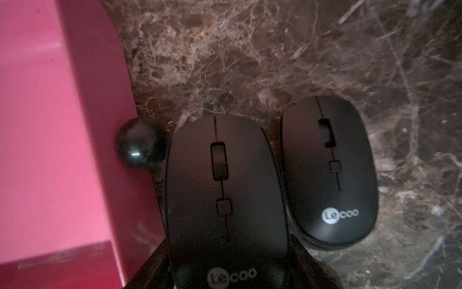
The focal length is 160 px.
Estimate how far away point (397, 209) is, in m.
0.124
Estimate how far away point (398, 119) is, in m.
0.119
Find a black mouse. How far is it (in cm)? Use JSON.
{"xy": [227, 223], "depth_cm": 7.2}
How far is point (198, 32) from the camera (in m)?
0.119
